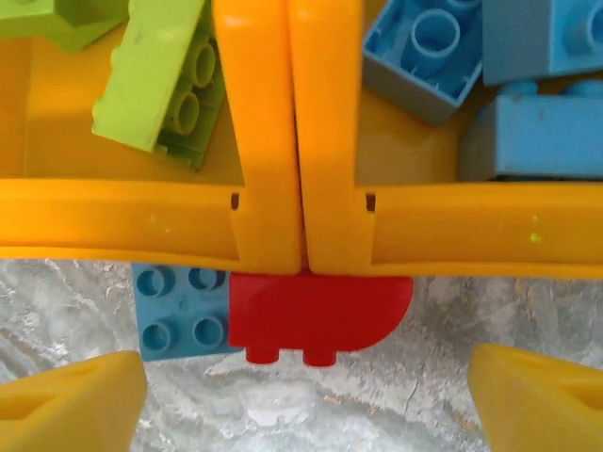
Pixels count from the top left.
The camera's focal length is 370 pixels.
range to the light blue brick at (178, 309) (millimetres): 109
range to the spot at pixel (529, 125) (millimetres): 87
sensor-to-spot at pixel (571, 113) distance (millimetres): 86
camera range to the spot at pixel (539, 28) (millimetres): 84
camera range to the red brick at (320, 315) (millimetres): 95
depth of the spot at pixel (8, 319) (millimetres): 136
